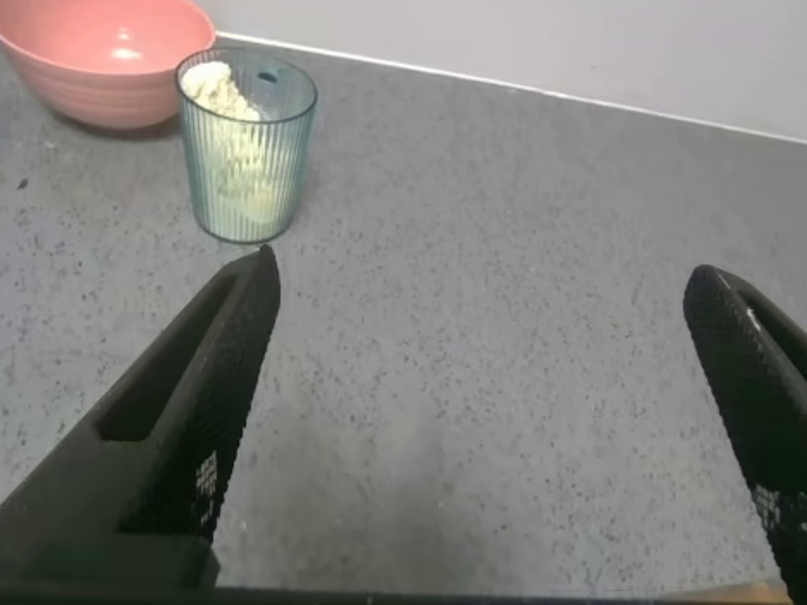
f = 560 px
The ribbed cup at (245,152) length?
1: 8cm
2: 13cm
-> 2
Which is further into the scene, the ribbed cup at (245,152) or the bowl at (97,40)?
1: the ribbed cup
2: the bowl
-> 2
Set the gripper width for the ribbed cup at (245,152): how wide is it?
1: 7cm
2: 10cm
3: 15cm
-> 1
